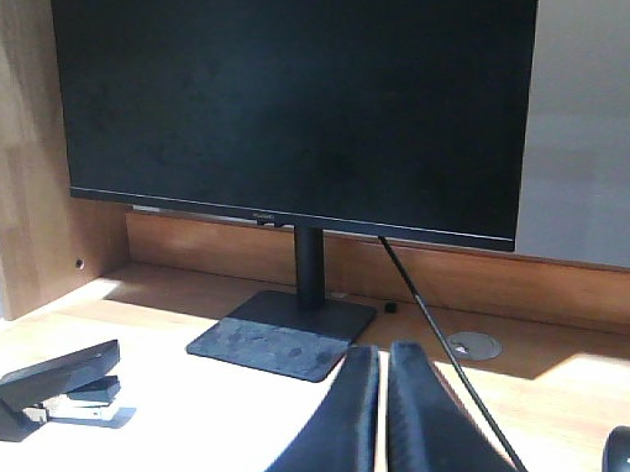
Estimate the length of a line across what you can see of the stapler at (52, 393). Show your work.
Physical size ≈ 5.6 cm
Edges: (44, 360), (59, 420)
Size in the image = sqrt((59 - 44)^2 + (420 - 360)^2) = 62 px
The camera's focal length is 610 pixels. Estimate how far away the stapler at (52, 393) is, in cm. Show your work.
Depth = focal length * physical size / size in the image = 610 * 5.6 / 62 = 55.1 cm
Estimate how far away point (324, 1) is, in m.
0.58
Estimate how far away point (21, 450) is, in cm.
53.0
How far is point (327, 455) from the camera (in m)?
0.08
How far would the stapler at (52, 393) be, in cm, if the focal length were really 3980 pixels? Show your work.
Depth = focal length * physical size / size in the image = 3980 * 5.6 / 62 = 359.5 cm
